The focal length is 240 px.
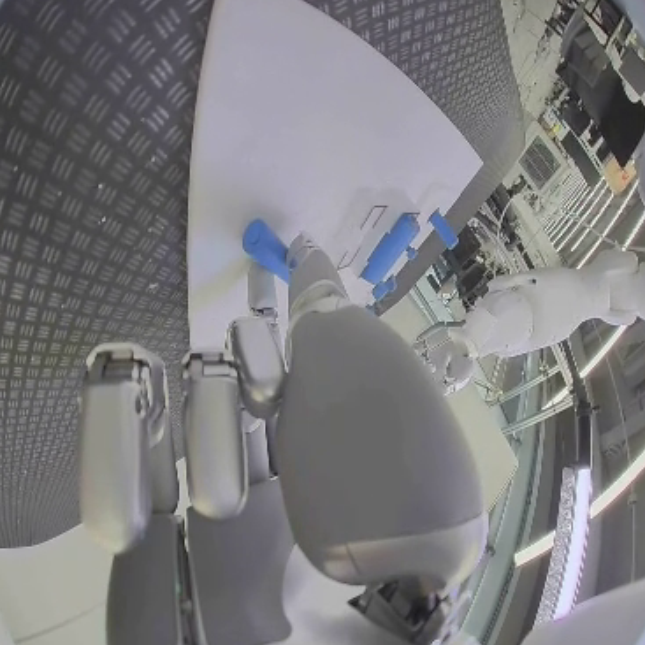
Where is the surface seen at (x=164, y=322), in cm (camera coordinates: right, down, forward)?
(-9.2, -0.1, 12.0)

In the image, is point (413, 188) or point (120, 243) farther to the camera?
point (413, 188)

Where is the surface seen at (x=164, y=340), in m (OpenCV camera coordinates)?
(-0.101, 0.008, 0.130)

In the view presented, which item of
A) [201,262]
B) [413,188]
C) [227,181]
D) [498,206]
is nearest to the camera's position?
[227,181]

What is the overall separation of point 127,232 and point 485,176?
0.523m

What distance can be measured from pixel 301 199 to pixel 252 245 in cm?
3.6

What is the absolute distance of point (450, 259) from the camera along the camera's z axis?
5.701 ft

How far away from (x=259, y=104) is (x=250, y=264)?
2.98 inches

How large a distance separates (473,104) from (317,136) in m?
0.172

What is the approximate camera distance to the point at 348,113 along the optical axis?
9.8 cm

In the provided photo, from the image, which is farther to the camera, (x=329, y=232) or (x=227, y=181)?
(x=329, y=232)

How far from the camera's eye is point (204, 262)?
0.109 m

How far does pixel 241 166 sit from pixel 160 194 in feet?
0.109

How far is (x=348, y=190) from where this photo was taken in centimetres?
14.4

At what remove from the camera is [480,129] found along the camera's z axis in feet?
0.658

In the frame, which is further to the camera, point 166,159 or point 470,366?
point 470,366

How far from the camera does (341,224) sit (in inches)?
6.62

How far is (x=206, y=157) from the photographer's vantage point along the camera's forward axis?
0.237ft

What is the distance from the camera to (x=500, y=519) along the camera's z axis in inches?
61.42

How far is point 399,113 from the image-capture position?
11.7 cm

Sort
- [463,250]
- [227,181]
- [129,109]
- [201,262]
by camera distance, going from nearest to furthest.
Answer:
[129,109]
[227,181]
[201,262]
[463,250]

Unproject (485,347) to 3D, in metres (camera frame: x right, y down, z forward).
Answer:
(0.281, 0.031, 0.351)

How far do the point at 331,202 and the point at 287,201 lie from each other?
36mm
